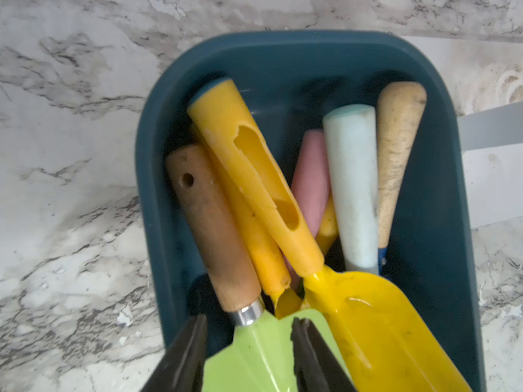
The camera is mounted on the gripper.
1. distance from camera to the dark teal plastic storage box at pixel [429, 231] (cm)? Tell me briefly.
15.4 centimetres from the camera.
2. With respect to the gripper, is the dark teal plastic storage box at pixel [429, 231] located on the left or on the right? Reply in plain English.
Right for the dark teal plastic storage box at pixel [429, 231].
